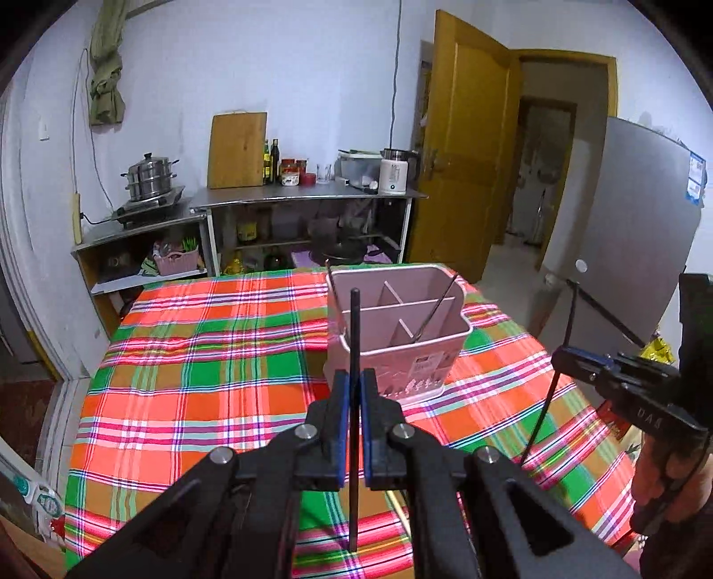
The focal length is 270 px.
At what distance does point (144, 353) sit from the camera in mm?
329

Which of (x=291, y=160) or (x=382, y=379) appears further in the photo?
(x=291, y=160)

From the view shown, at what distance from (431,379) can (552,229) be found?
309.4 cm

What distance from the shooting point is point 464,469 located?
0.06m

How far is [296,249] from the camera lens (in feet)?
5.19

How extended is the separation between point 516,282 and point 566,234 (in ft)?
2.99

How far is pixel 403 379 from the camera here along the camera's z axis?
290 mm

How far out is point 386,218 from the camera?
168.3 cm

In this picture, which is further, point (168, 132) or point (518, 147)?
point (518, 147)

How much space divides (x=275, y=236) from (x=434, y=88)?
1.28m

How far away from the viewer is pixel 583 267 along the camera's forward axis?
816 millimetres

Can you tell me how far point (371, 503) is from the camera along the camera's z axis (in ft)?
0.71

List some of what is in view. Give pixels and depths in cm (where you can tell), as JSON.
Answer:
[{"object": "grey fridge", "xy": [624, 223]}, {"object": "pink utensil basket", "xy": [401, 352], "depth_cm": 25.5}, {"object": "steel counter", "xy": [308, 192], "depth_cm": 123.2}, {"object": "black chopstick", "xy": [354, 330], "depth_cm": 11.5}, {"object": "yellow door", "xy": [464, 147], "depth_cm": 138.6}]

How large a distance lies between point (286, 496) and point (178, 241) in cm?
132.9

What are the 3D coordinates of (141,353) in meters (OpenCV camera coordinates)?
(-0.325, 0.074, 0.327)

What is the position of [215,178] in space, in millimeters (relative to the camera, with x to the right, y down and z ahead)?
(-767, -715, 1278)

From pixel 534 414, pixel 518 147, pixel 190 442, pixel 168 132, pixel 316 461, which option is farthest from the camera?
pixel 518 147

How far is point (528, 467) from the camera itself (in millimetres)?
237
